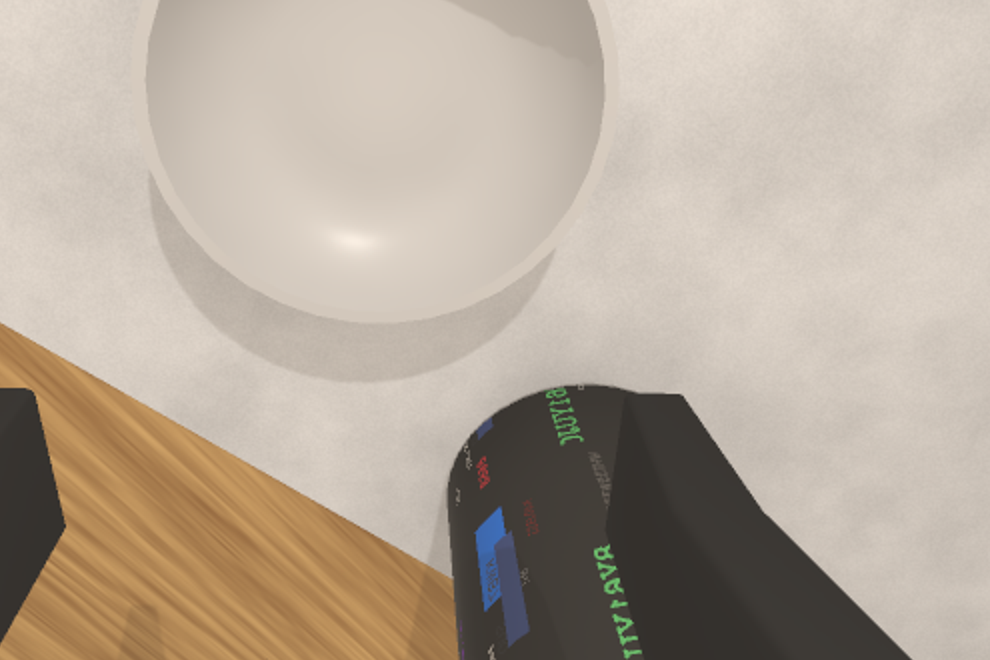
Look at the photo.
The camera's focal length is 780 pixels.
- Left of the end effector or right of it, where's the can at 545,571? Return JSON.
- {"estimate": "right"}
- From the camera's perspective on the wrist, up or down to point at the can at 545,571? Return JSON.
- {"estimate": "down"}
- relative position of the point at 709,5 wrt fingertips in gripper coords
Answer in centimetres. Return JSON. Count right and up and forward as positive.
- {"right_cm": 7.7, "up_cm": 4.3, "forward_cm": 10.6}
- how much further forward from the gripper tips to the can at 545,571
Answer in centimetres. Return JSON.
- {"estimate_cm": 3.7}
